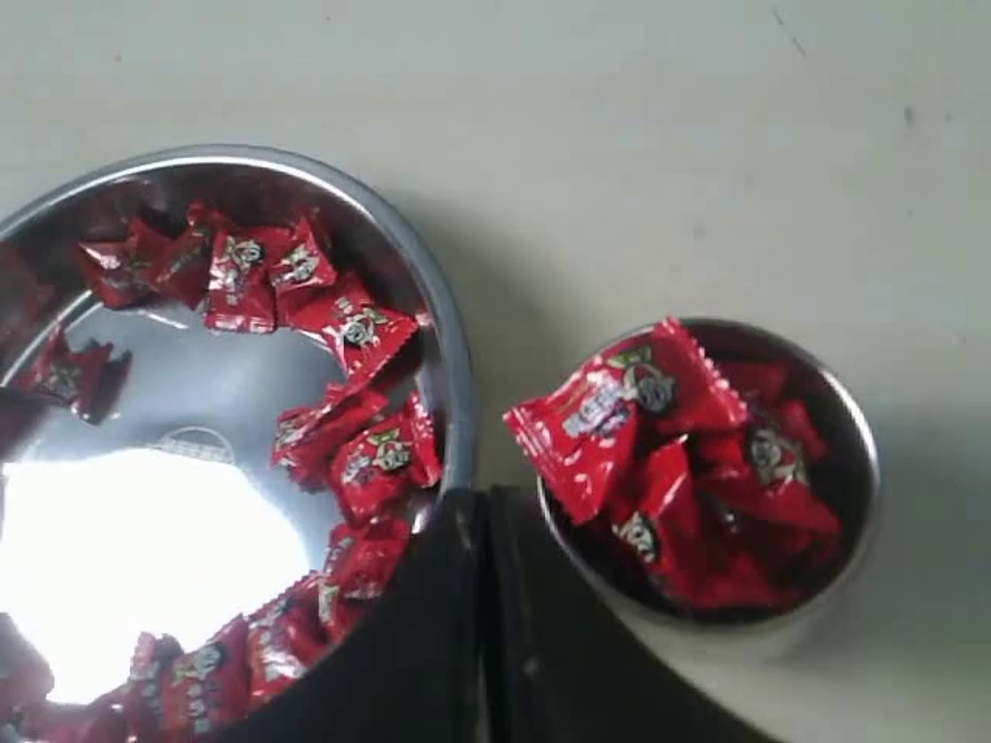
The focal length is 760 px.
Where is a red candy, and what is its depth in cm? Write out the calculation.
Position in the image: (390, 460)
Edge pixels: (331, 488), (432, 434)
Size in pixels = √((432 - 331)² + (488 - 434)²) = 115 px
True size ≈ 3.6 cm
Depth = focal length · true size / size in pixels = 760 · 3.6 / 115 = 23.8 cm
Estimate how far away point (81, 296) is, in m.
0.31
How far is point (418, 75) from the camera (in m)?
0.33
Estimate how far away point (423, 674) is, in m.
0.07
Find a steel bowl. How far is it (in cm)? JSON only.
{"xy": [152, 519], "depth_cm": 26.4}
